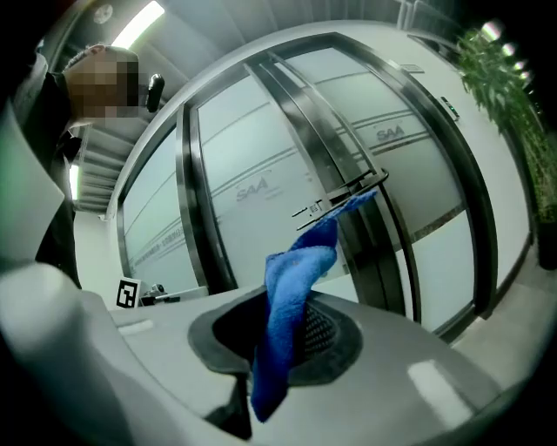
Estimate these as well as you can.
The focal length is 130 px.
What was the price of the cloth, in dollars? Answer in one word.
Unknown
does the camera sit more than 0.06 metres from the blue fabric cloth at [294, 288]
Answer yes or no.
yes
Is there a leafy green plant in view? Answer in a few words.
Yes, there is.
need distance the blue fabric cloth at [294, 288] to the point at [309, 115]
0.828 metres
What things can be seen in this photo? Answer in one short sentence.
A blue cloth, glass doors with dark frames, a metal door handle, a green plant, ceiling lights, a black-and-white square marker and a person with a blurred face are in view.
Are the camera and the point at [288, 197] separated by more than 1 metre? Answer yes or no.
no
